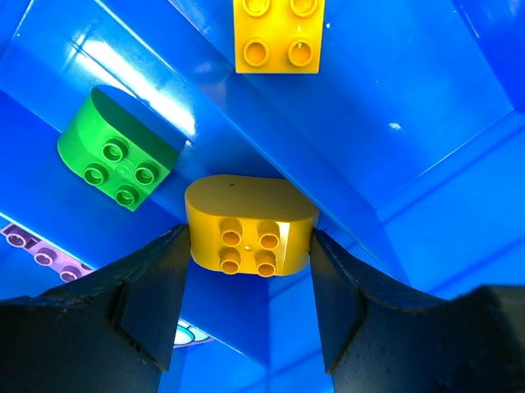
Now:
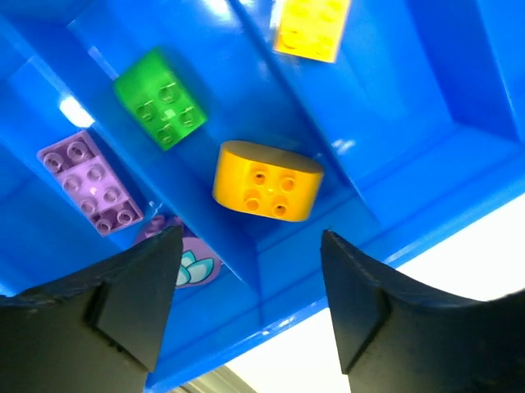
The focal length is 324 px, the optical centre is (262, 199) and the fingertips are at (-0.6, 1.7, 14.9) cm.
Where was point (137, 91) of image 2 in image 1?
[80, 152]
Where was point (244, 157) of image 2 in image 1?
[209, 212]
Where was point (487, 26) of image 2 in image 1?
out of view
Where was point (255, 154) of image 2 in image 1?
[225, 203]
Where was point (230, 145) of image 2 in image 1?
[195, 194]
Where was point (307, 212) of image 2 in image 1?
[302, 261]
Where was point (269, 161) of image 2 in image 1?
[241, 212]
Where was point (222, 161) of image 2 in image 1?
[190, 217]
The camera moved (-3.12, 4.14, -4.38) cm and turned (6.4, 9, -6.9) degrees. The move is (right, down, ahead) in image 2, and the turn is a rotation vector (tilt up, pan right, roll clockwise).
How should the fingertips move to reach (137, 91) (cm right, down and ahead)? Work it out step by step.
Same point in image 1: (80, 152)
Lens distortion: small
Corrected for the turn = (80, 152) rotated by (-6.4, -9, 6.9) degrees = (15, 159)
Parallax in x = 15 - 137 = -122 px
Pixels from centre = 15 - 262 = -247 px
Depth = (focal length * move right - pixels from centre * move ahead) / parallax = (324 * (-3.12) - (-247) * (-4.38)) / (-122) = (-1010.88 - 1081.86) / (-122) = -2092.74 / (-122) = 17.2 cm
Right of the camera = (x - centre x) * depth / focal length = (137 - 262) * 17.2 / 324 = -6.6 cm
Down from the camera = (y - centre y) * depth / focal length = (91 - 199) * 17.2 / 324 = -5.7 cm
From the fingertips = (right, down, depth) - fingertips = (-6.6, -5.7, 17.2) - (-0.6, 1.7, 14.9) = (-6.0, -7.4, 2.3) cm
Between the fingers? no
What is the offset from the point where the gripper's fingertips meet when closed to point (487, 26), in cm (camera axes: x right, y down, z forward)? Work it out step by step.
Same point in image 1: out of view, so can't triangulate
Depth ~ 13.9 cm
Right of the camera ~ 9.8 cm
Down from the camera ~ -7.5 cm
From the fingertips = (right, down, depth) - fingertips = (9.8, -7.5, 13.9) - (-0.6, 1.7, 14.9) = (10.4, -9.2, -1.0) cm
Between the fingers? no
